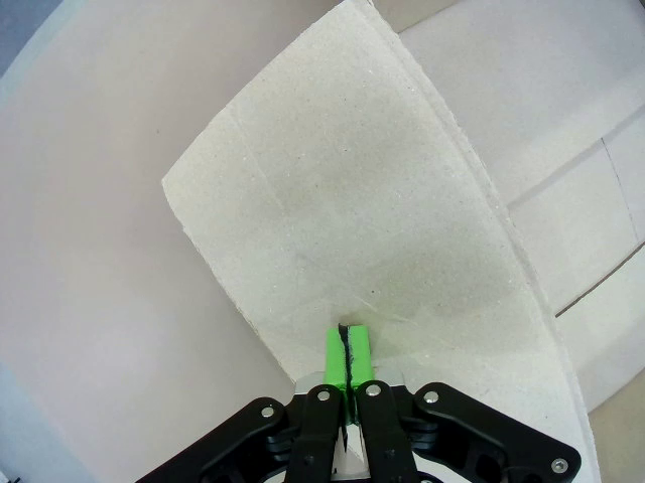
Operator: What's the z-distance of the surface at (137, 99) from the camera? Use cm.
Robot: 21.7 centimeters
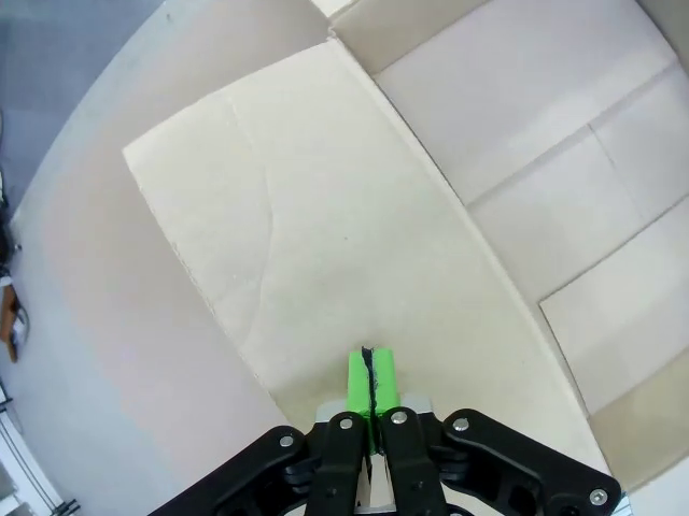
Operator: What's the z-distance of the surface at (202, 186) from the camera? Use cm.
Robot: 15.0 centimeters
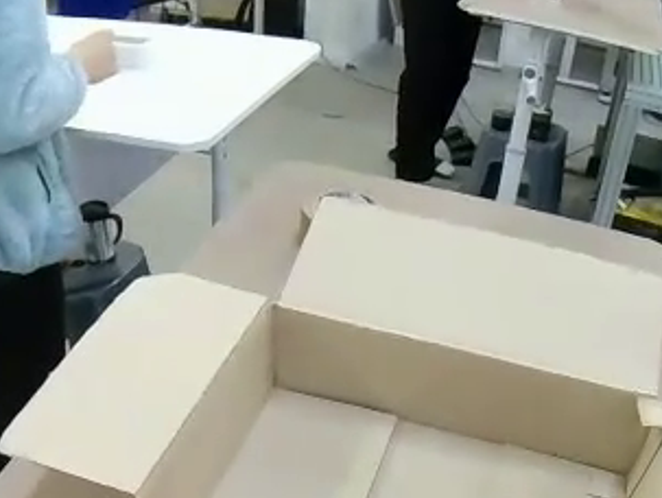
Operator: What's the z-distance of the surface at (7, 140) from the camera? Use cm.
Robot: 92.8 centimeters
